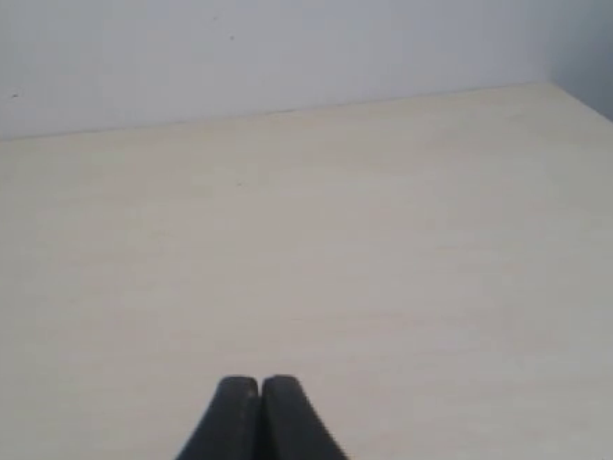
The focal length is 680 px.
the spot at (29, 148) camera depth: 63.9 cm.
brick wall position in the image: No brick wall in view.
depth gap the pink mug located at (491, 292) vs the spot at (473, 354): No pink mug visible.
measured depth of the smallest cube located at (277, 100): Not in this picture.
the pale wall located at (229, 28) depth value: 65.1 cm.
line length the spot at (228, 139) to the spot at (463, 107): 24.5 cm.
